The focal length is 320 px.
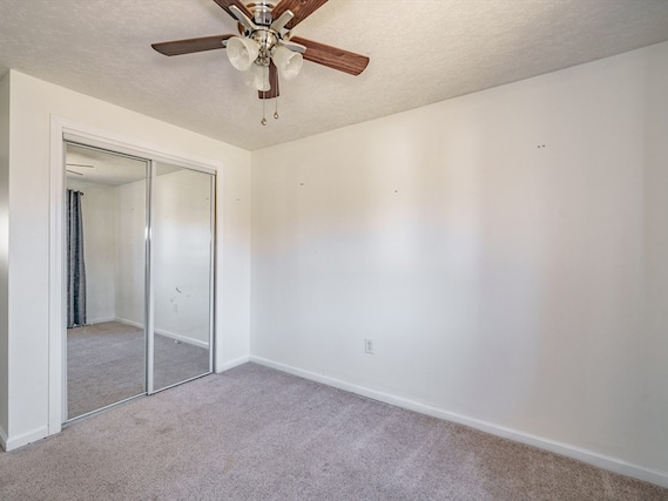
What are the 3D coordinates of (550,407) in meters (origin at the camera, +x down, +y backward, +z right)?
(1.01, -2.11, 1.39)

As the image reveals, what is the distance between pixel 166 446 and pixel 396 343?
1805mm

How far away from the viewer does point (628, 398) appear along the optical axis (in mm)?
1905

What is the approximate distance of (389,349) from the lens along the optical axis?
2743mm

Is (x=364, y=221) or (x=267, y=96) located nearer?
(x=267, y=96)

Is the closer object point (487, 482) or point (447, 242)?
point (487, 482)

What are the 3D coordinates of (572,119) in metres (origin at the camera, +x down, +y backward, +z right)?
(-0.81, -2.04, 1.47)

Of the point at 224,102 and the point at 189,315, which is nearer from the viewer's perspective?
the point at 224,102

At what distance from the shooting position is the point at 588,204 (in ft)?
6.55

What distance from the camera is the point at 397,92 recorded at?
232 centimetres

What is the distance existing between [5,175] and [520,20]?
3.13m

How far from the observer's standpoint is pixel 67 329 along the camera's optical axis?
229 cm

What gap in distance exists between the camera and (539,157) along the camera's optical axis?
2139 millimetres

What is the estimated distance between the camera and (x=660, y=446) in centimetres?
184

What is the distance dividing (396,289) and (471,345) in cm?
69

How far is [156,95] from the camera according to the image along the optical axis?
2310 mm

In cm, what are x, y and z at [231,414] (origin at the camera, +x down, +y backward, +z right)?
(128, -249, -80)

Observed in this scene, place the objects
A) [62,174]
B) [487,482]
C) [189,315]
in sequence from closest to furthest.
1. [487,482]
2. [62,174]
3. [189,315]

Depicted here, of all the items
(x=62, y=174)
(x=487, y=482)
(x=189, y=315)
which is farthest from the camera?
(x=189, y=315)

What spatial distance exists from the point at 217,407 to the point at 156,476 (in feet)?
2.59

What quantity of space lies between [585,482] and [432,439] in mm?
822

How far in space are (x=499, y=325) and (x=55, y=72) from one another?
3.36m

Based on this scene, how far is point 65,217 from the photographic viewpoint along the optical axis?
2.26m
